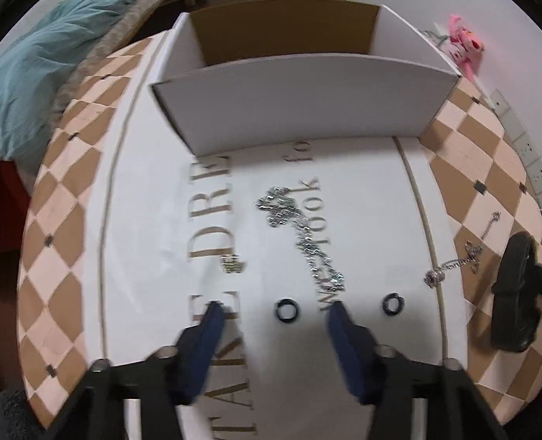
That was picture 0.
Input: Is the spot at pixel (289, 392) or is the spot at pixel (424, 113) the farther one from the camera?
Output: The spot at pixel (424, 113)
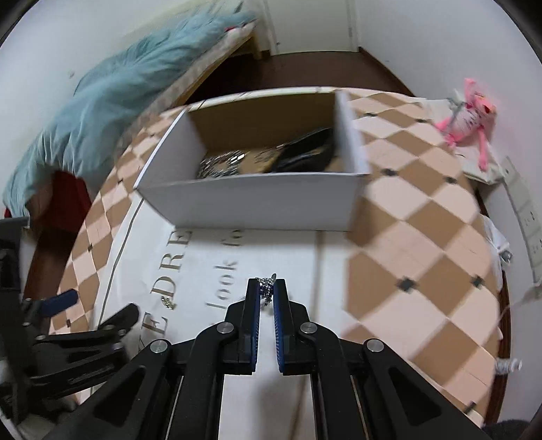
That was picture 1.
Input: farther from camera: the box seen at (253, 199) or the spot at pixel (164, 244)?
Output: The spot at pixel (164, 244)
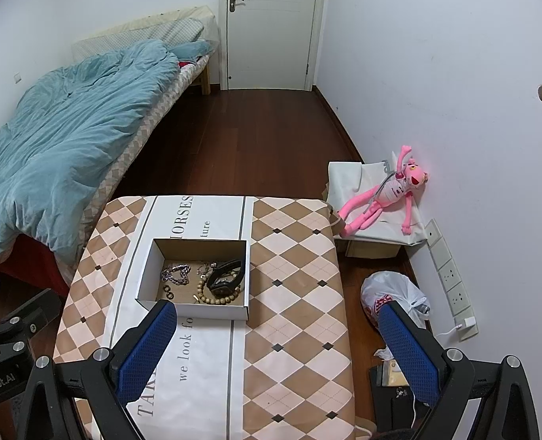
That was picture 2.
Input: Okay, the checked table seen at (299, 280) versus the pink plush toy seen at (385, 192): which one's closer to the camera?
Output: The checked table
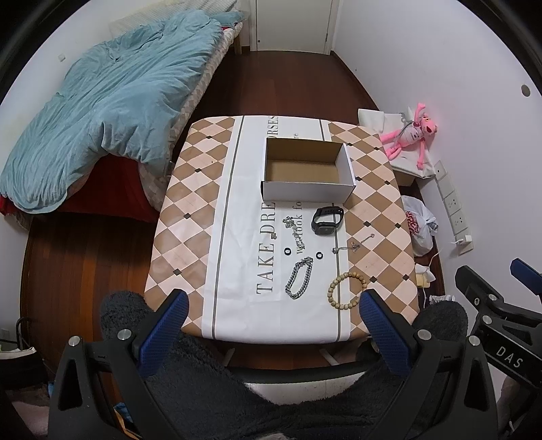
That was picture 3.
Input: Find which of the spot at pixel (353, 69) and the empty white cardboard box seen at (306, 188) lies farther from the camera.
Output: The spot at pixel (353, 69)
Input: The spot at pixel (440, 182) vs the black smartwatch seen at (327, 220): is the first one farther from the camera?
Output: Yes
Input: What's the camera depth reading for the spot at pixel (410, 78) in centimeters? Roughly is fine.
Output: 73 centimeters
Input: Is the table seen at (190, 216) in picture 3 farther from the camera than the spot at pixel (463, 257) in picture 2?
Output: No
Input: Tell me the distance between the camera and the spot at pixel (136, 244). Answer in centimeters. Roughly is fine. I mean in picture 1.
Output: 21 centimeters
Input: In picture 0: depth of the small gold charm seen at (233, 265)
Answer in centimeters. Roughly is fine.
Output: 13 centimeters
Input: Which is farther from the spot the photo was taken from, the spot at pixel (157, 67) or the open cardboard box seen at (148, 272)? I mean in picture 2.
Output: The spot at pixel (157, 67)
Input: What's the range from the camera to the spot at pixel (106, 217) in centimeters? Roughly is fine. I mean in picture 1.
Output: 25 centimeters
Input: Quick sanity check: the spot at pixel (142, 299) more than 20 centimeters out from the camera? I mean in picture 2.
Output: Yes
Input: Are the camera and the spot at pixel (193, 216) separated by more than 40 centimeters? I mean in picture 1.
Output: No
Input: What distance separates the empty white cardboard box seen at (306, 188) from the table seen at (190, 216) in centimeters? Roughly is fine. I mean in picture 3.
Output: 24 centimeters
